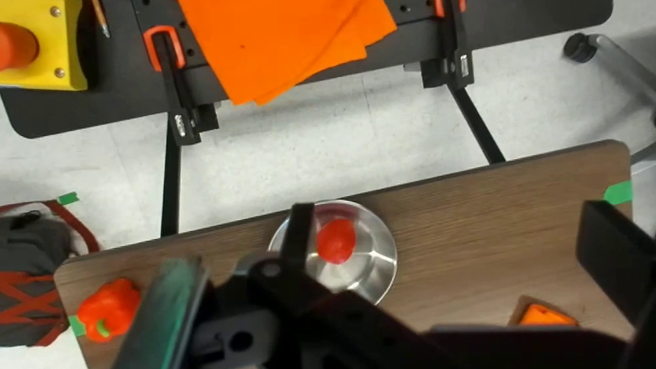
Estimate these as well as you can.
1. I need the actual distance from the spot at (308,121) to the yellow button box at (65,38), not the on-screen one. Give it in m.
0.790 m
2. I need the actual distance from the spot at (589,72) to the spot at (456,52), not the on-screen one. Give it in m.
0.907 m
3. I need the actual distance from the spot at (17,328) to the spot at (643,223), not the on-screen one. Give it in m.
1.547 m
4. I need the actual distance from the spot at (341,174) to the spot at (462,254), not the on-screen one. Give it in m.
0.692 m
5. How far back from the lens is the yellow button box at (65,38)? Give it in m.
0.405 m
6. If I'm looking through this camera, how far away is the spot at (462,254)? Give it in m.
0.537 m
